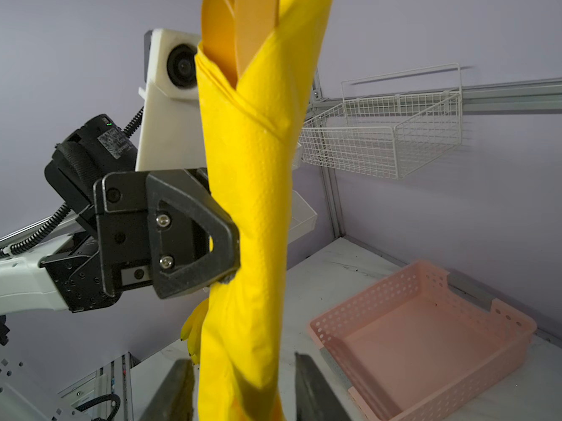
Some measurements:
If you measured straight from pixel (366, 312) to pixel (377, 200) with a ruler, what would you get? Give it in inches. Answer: 11.3 inches
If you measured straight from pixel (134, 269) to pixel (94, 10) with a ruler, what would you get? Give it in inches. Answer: 24.2 inches
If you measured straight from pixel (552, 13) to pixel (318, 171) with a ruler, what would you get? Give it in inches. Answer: 22.3 inches
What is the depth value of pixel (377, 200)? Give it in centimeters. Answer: 79.5 centimeters
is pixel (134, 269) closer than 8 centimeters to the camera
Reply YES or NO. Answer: NO
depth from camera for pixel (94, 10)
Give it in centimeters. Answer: 51.8 centimeters
